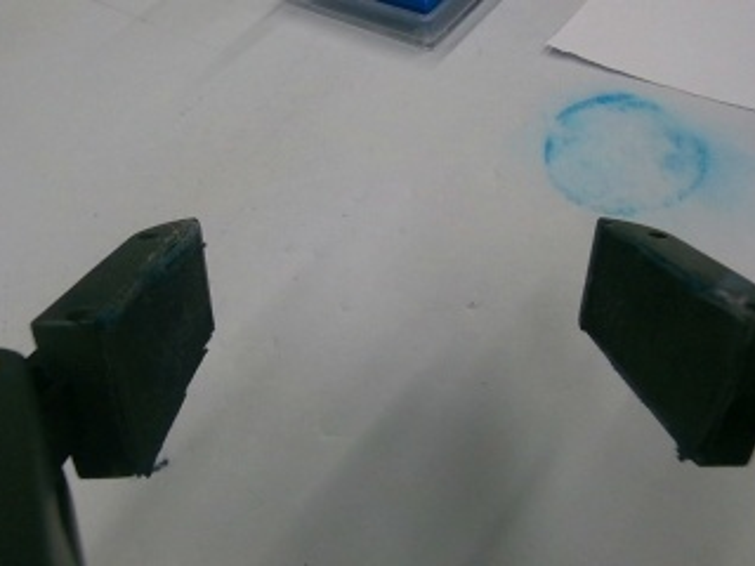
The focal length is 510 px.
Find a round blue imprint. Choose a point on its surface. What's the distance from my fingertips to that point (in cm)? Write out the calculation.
Where the fingertips would meet: pixel (393, 261), depth ≈ 10.8 cm
Round blue imprint: pixel (626, 159), depth ≈ 15.4 cm
Forward = object depth − fingertip depth = 15.4 − 10.8 = 4.6 cm
Right of the fingertips ≈ 7.2 cm
Down from the fingertips ≈ -3.3 cm
Distance = √(forward² + right² + down²) = √(4.6² + 7.2² + (-3.3)²) = 9.2 cm
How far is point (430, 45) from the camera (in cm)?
20.0
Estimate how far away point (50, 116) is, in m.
0.235
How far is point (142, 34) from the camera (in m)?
0.256
